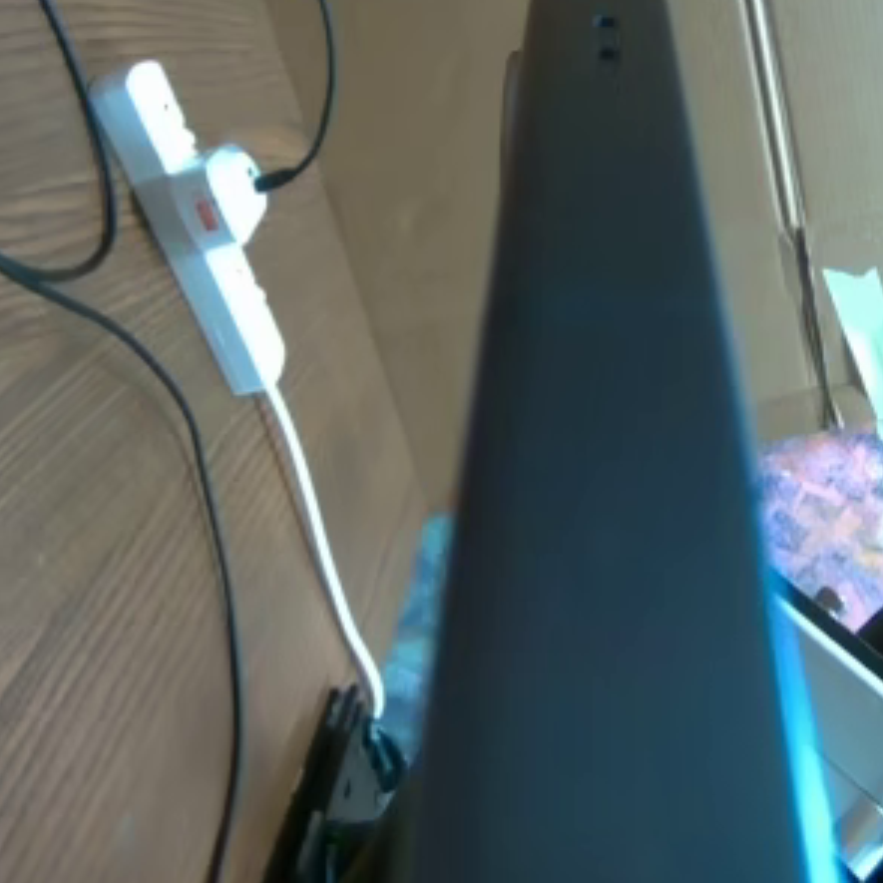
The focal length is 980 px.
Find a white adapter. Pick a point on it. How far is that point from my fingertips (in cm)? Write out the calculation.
Where the fingertips would meet: pixel (510, 744), depth ~ 9.5 cm
White adapter: pixel (202, 202), depth ~ 54.3 cm
Ahead = object depth - fingertip depth = 54.3 - 9.5 = 44.8 cm
Right of the fingertips ~ -17.7 cm
Down from the fingertips ~ -14.4 cm
Total distance = sqrt(ahead**2 + right**2 + down**2) = sqrt(44.8**2 + (-17.7)**2 + (-14.4)**2) = 50.3 cm
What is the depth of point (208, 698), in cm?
50.3
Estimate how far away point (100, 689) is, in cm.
41.7
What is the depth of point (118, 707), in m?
0.425
